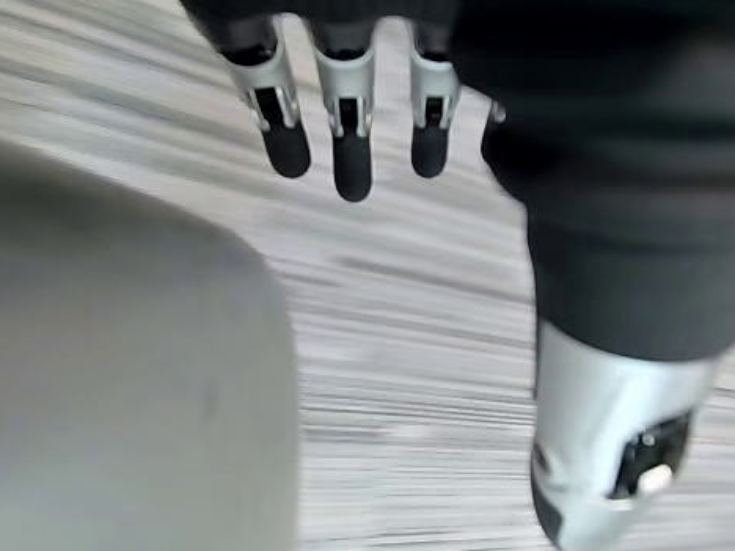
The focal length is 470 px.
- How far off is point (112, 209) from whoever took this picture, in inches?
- Around 6.5 in.
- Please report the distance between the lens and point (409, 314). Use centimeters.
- The camera is 56.4 cm from point (409, 314).
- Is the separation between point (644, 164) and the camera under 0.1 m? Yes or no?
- Yes
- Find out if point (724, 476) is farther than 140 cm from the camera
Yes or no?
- No
